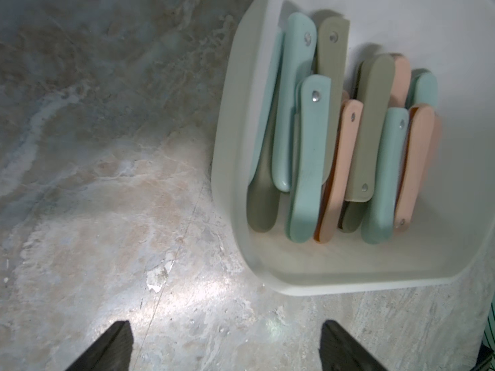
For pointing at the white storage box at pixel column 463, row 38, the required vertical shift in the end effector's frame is up.
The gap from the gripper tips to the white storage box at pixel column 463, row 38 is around 23.9 centimeters.
